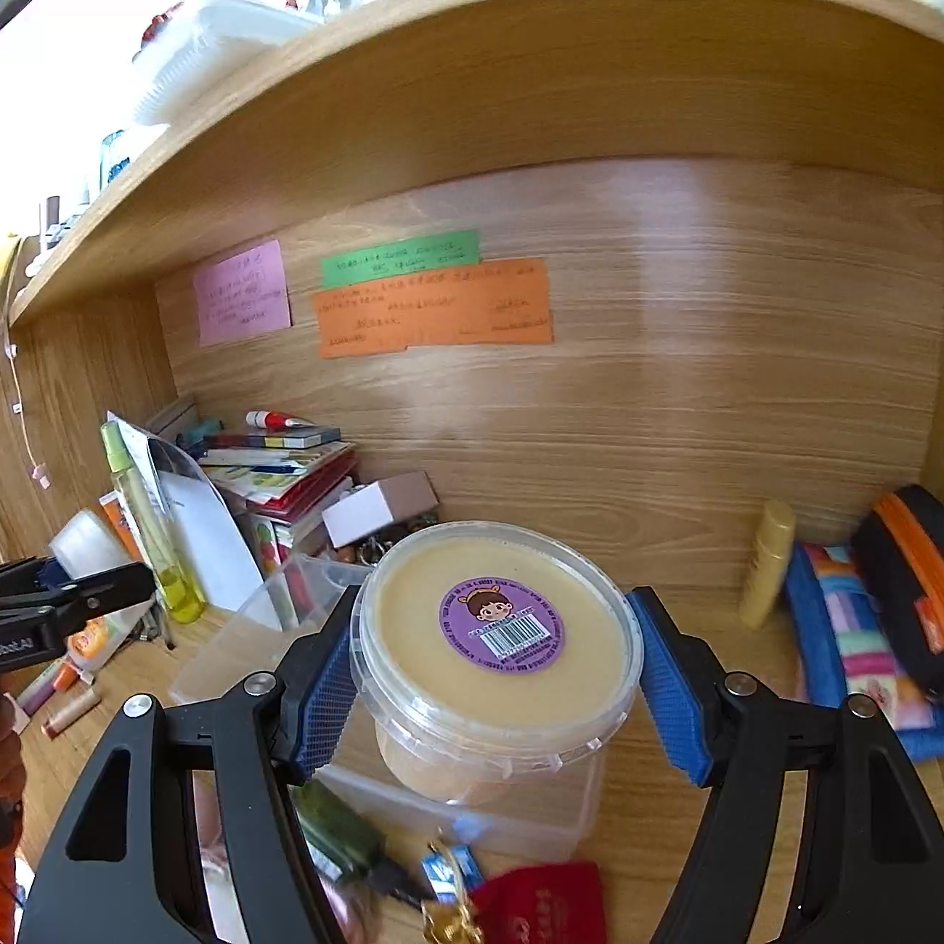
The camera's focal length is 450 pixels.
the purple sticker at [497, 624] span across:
3.0 cm
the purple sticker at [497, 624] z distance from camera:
10.1 cm
